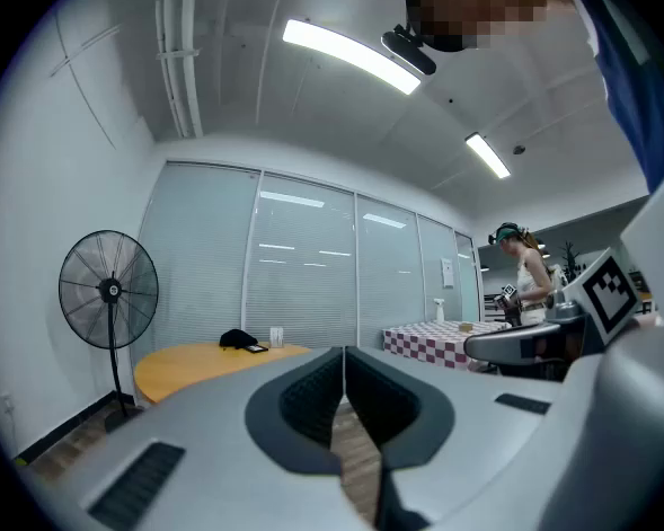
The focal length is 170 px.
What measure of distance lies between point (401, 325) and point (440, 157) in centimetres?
293.7

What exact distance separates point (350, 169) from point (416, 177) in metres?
1.429

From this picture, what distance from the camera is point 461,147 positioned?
2079 millimetres

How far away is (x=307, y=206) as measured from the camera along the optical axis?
1710 millimetres

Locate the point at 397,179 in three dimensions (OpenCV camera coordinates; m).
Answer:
(1.007, -1.346, 2.368)

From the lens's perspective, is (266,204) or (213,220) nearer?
(213,220)

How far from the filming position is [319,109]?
5.982ft

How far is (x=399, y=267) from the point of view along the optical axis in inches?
80.21

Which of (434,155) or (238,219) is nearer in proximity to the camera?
(238,219)

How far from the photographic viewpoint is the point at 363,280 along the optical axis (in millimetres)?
1805

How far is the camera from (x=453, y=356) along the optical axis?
952 mm

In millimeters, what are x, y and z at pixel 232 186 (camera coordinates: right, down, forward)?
(-968, -763, 1444)

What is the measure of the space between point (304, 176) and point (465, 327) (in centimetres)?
221.8

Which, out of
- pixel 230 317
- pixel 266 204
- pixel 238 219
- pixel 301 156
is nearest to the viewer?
pixel 230 317

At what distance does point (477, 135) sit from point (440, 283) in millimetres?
2090

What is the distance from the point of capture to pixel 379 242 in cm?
197.9

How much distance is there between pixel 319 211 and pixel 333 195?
0.936ft

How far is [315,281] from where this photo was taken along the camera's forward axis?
1605mm

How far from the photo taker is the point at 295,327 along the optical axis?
1457mm

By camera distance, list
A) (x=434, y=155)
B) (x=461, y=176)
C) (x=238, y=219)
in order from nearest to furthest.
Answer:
(x=238, y=219) < (x=434, y=155) < (x=461, y=176)

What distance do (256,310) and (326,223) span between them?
1085 mm

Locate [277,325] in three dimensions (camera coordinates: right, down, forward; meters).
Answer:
(-0.474, 0.519, 1.402)

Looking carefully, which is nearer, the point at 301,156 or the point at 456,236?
the point at 301,156
